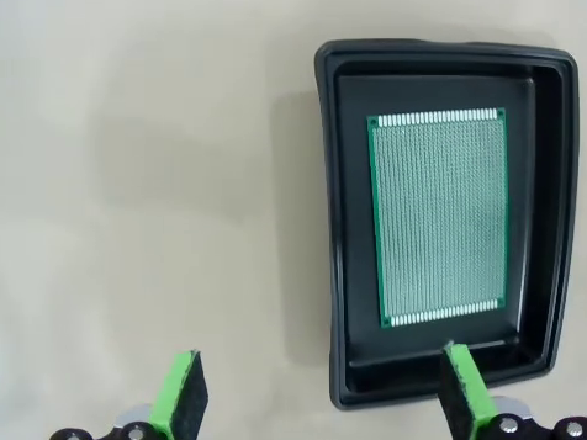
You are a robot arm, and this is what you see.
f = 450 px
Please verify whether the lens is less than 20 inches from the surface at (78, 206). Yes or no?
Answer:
yes
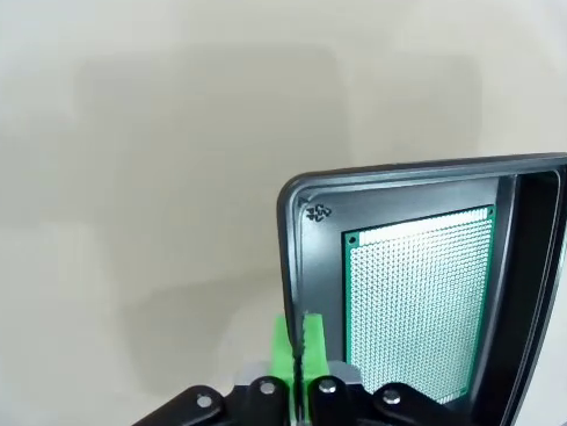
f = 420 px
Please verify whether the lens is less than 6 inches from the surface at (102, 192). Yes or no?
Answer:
no
